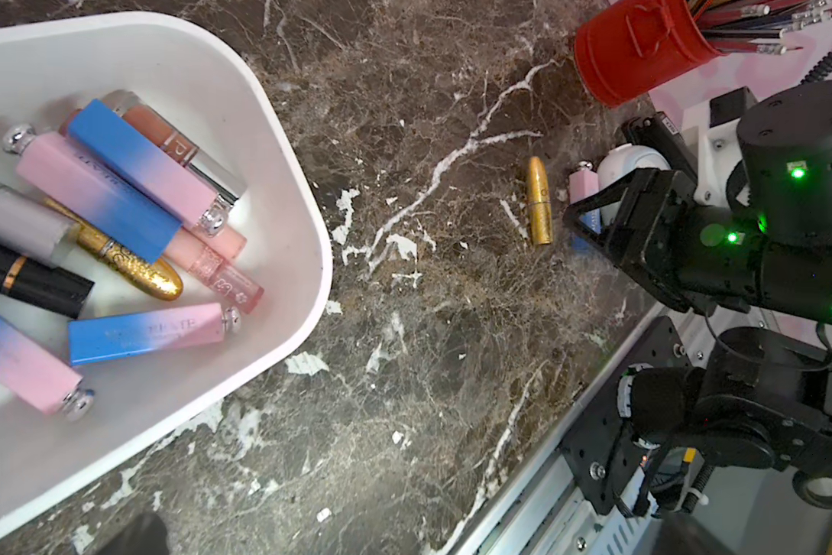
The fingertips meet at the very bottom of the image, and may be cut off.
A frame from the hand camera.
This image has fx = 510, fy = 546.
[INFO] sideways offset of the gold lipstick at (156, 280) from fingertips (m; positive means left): 0.130
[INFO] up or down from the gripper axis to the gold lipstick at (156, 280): down
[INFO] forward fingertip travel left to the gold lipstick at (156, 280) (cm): 16.5
